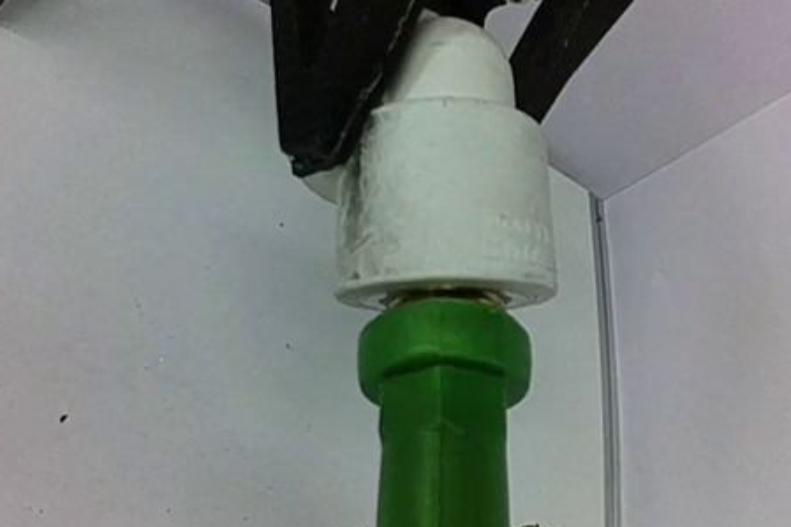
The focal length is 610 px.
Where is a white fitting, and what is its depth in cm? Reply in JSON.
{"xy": [444, 208], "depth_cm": 9.1}
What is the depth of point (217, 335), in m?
0.42
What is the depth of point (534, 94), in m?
0.12
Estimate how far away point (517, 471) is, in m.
0.54
